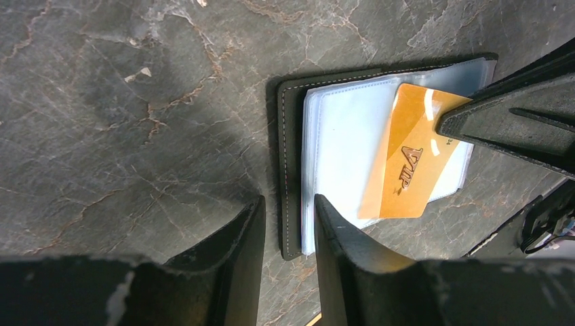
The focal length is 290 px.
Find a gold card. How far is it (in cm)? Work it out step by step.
Location: (415, 151)
Endpoints: (395, 217), (435, 90)
Span in pixels = sqrt((435 - 395)^2 + (217 - 90)^2) = 133 px
Physical span: about 8.3 cm
Distance = focal length * physical span / span in pixels = 290 * 8.3 / 133 = 18.1 cm
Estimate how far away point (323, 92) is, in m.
0.13
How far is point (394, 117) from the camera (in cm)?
16.0
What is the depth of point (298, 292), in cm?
20.1
